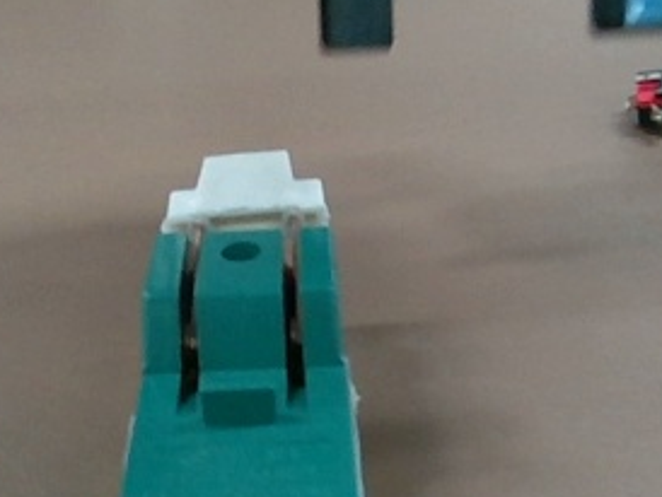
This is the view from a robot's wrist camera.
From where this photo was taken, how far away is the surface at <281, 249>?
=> The depth is 21 centimeters.
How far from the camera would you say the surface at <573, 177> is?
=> 35 centimeters or so.
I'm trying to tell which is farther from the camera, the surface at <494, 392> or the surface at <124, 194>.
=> That would be the surface at <124, 194>.
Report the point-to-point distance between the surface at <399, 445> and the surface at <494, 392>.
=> Looks like 3 centimeters.
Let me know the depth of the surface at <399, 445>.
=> The camera is 22 centimeters from the surface at <399, 445>.
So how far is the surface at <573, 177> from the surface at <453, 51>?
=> Roughly 15 centimeters in a straight line.
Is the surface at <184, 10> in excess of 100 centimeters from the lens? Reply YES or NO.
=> NO
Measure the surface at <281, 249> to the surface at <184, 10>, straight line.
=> I get 38 centimeters.
